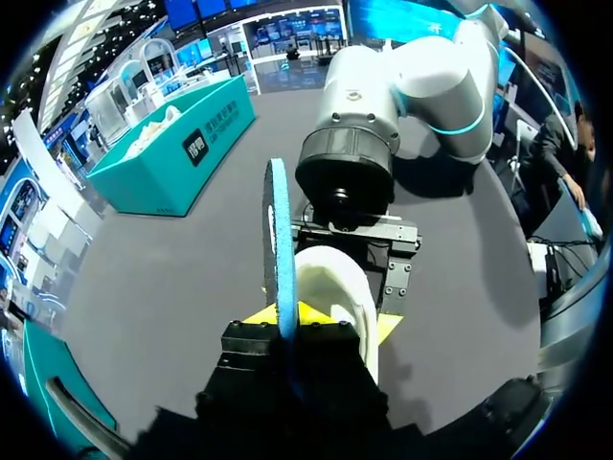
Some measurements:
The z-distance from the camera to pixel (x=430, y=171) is 0.295 meters.
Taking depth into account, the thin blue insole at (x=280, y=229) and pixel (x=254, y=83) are 5.124 meters apart.
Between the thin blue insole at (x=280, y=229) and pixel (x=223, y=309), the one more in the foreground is the thin blue insole at (x=280, y=229).
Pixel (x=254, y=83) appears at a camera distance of 3.774 meters.
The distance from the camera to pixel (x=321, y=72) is 3.608 meters.
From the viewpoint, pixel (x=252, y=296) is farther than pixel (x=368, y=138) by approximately 0.104 meters.
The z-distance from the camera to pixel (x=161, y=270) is 0.255 meters.
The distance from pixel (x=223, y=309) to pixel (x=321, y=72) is 5.045 meters.
